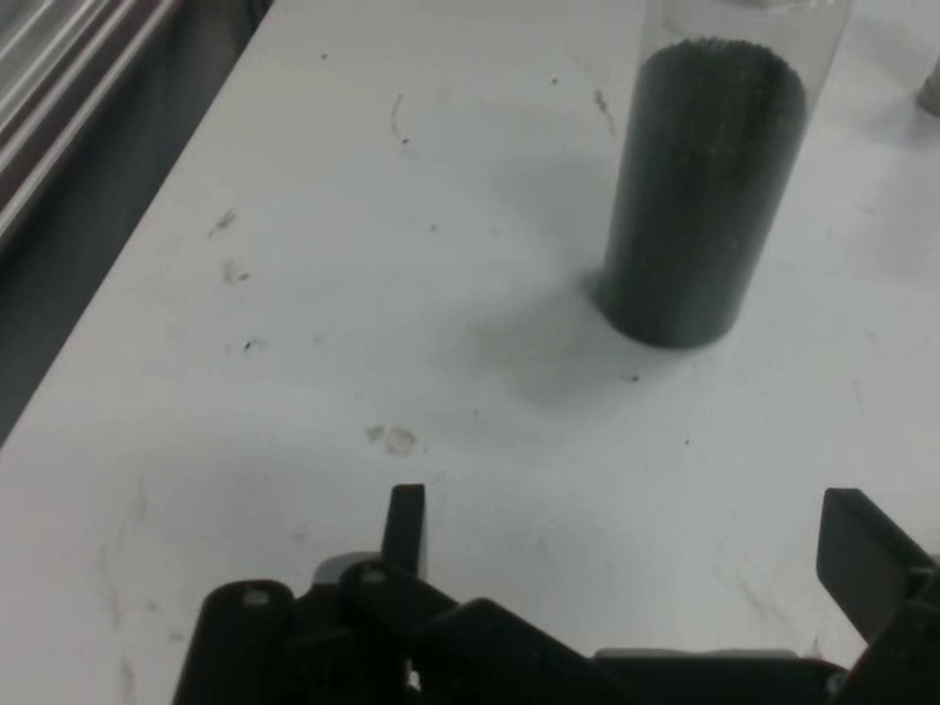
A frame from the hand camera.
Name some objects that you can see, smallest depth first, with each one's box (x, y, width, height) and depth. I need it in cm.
clear bottle with black powder: [601, 0, 251, 348], 28.9 cm
small grey metal object: [919, 60, 21, 56], 49.8 cm

